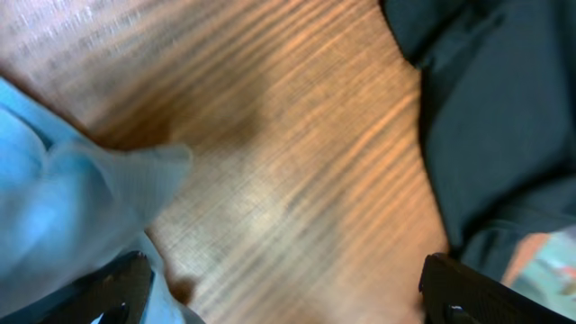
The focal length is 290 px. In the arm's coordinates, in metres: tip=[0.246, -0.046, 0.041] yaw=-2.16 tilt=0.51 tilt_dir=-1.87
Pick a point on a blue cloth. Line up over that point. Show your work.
Blue cloth: pixel (85, 193)
Going straight down, the gripper lands at: (236, 208)
Error right in the picture ≈ -0.056 m
Error up in the picture ≈ 0.021 m
Picture right, in the arm's axes = (cos(yaw), sin(yaw)) = (cos(-2.16), sin(-2.16)) = (-0.556, -0.831)
Picture up, in the arm's axes = (-sin(yaw), cos(yaw)) = (0.831, -0.556)
Move = error right × picture right + error up × picture up = -0.056 × (-0.556, -0.831) + 0.021 × (0.831, -0.556) = (0.049, 0.035) m
Target = tip + move = (0.246, -0.046) + (0.049, 0.035) = (0.295, -0.011) m
Length of the move = √(0.049² + 0.035²) = 0.060 m
Lined up before the move (within 0.02 m)? 0.060 ≥ 0.02, so no
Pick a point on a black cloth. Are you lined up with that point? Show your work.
Black cloth: pixel (487, 100)
Going straight down, the gripper lands at: (236, 208)
Error right in the picture ≈ 0.178 m
Error up in the picture ≈ 0.045 m
Picture right, in the arm's axes = (cos(yaw), sin(yaw)) = (cos(-2.16), sin(-2.16)) = (-0.556, -0.831)
Picture up, in the arm's axes = (-sin(yaw), cos(yaw)) = (0.831, -0.556)
Move = error right × picture right + error up × picture up = 0.178 × (-0.556, -0.831) + 0.045 × (0.831, -0.556) = (-0.062, -0.173) m
Target = tip + move = (0.246, -0.046) + (-0.062, -0.173) = (0.184, -0.219) m
Length of the move = √((-0.062)² + (-0.173)²) = 0.184 m
Lined up (within 0.02 m)? 0.184 ≥ 0.02, so no
